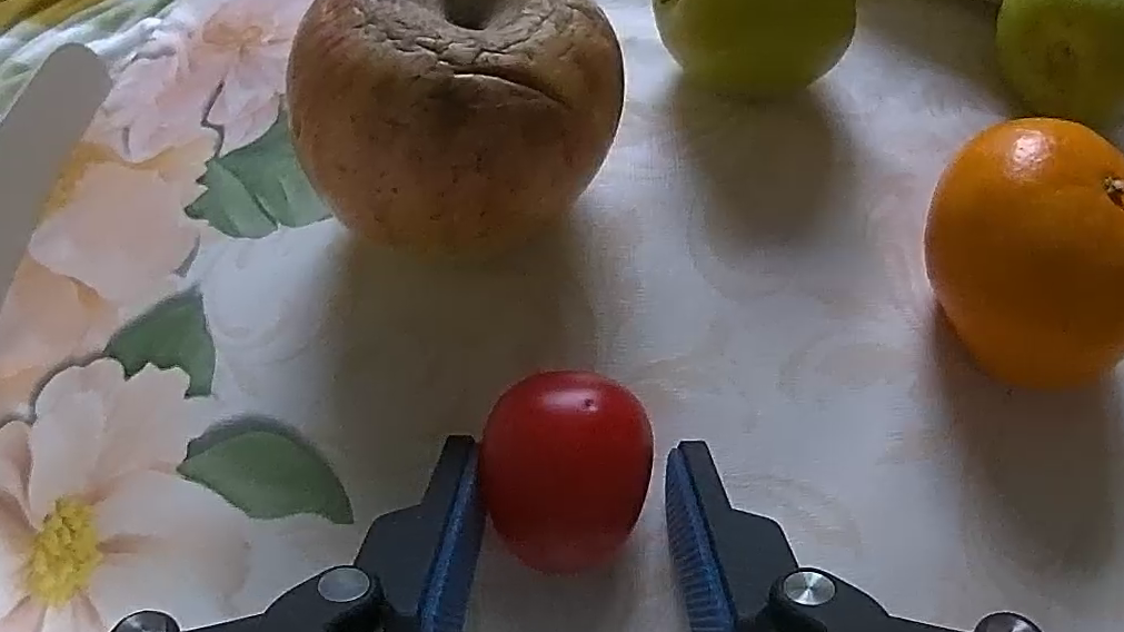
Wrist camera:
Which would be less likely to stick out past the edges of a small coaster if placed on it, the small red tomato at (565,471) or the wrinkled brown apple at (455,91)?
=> The small red tomato
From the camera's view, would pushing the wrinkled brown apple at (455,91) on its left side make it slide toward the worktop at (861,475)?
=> Yes
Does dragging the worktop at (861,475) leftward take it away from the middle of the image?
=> No
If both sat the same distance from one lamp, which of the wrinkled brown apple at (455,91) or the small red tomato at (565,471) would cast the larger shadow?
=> The wrinkled brown apple
